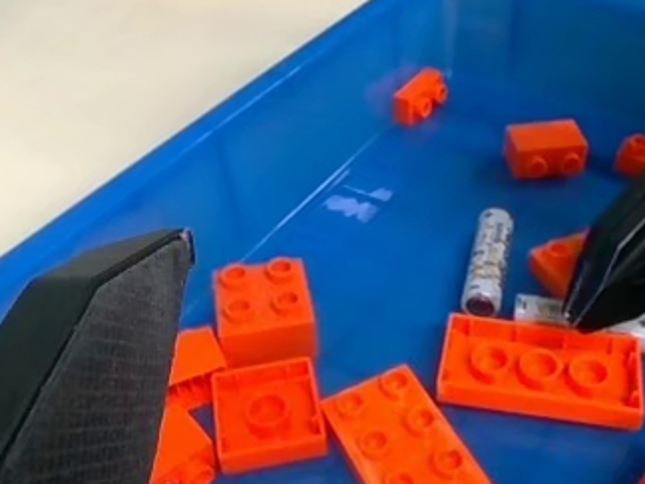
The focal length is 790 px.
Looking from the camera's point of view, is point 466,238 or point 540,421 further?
point 466,238

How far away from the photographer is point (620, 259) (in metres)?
0.213

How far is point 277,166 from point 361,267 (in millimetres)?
50

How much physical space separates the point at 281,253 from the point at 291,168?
0.034 m

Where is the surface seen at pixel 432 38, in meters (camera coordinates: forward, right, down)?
(0.368, 0.052, -0.097)

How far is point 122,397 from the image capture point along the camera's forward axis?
0.080 m

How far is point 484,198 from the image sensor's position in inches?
12.34

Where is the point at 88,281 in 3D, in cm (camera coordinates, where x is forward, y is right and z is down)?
(7.8, -2.3, 0.4)

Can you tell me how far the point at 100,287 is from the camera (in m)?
0.078

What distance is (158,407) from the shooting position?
0.297 feet

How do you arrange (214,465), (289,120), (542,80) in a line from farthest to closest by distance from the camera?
(542,80), (289,120), (214,465)

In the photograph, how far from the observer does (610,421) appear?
22.4 cm

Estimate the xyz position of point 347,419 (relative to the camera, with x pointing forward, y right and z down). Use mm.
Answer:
(229, 7, 51)

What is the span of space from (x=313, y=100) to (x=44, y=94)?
0.182 metres

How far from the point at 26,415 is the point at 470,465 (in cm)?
17.0

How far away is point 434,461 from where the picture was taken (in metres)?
0.213

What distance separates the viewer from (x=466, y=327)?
0.249m

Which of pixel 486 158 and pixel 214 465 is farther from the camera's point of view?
pixel 486 158

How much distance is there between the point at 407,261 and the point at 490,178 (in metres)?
0.062

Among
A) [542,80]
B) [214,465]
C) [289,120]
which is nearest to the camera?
[214,465]

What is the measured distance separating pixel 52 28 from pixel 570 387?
37.8cm

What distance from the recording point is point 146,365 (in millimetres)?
87
